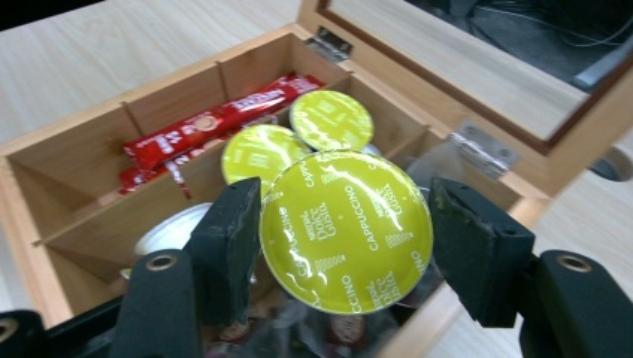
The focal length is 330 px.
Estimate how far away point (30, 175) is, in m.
0.195
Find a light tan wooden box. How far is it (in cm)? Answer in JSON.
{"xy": [75, 227], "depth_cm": 15.9}
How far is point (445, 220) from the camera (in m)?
0.084
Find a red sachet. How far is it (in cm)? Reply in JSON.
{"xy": [161, 145], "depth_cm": 21.1}
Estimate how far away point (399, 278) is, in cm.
7.9
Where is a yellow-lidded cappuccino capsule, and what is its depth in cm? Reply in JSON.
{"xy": [345, 230], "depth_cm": 8.3}
